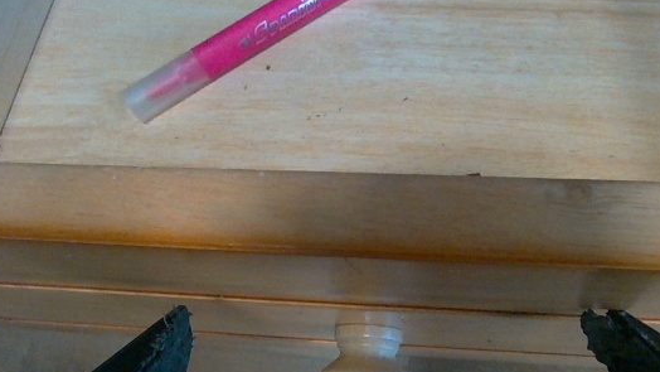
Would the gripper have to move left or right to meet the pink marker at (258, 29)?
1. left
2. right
1

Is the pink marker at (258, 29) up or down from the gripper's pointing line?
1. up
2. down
1

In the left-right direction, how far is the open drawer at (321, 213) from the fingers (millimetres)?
12 mm to the left.

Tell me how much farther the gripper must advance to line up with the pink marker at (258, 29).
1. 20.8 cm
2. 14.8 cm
2

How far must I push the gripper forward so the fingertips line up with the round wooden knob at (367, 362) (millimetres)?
12 mm.

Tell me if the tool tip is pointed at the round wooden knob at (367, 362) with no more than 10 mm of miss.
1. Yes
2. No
2

